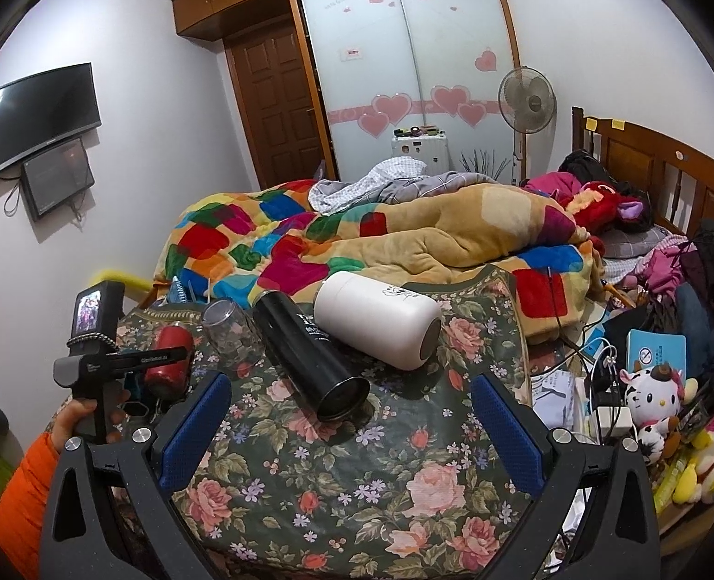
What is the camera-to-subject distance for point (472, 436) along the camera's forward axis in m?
0.242

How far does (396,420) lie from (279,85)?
294.9cm

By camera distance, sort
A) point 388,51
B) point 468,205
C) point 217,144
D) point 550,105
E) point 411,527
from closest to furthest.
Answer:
point 411,527 < point 468,205 < point 550,105 < point 388,51 < point 217,144

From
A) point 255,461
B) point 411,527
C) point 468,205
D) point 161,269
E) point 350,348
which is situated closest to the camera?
point 411,527

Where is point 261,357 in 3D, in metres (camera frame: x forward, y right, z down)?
(0.374, -0.132, 0.093)

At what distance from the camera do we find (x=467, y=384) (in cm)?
31.4

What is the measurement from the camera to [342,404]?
274 mm

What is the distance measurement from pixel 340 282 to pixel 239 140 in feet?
9.639

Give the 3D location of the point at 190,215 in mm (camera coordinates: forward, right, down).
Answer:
(899, -608, -276)

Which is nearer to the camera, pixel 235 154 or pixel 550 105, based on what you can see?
pixel 550 105

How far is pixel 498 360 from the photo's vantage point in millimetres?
358

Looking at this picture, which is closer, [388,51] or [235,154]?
[388,51]

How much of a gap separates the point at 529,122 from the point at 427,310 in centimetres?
170.1

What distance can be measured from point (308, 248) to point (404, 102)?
1.633 meters

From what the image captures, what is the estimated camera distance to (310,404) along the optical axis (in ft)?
0.853

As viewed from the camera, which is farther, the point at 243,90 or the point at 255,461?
the point at 243,90

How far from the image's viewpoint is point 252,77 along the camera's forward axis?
2.109 m

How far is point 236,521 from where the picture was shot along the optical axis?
19.7 cm

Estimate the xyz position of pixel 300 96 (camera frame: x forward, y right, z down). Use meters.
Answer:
(2.237, -0.518, -1.849)

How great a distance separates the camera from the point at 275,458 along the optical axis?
0.839 feet

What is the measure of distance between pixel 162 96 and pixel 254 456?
2357mm

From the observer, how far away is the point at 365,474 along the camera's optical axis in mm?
232

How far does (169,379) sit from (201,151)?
2.332 meters
